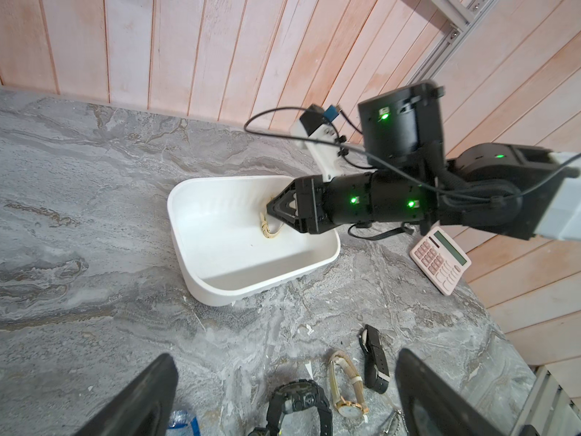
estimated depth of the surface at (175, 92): 0.475m
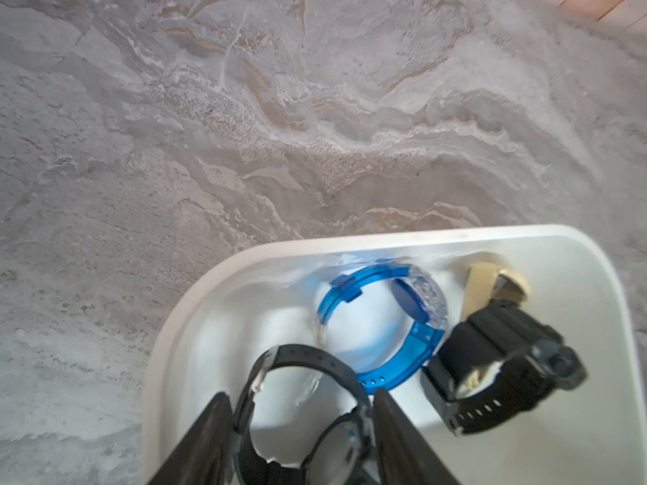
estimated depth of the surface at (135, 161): 0.141m
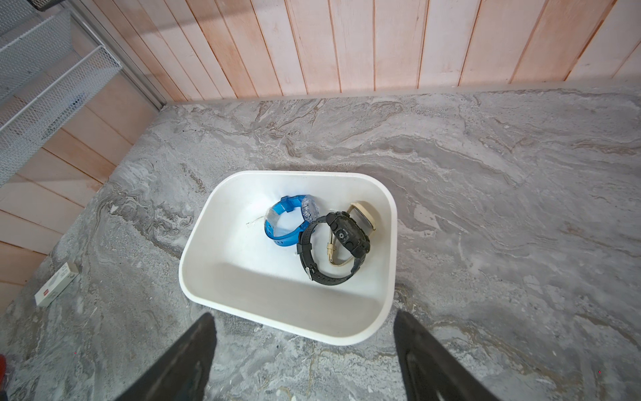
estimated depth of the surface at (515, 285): 0.225m
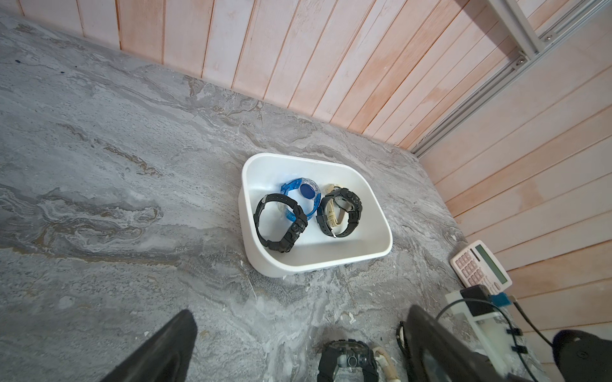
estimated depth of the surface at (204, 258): 0.258m
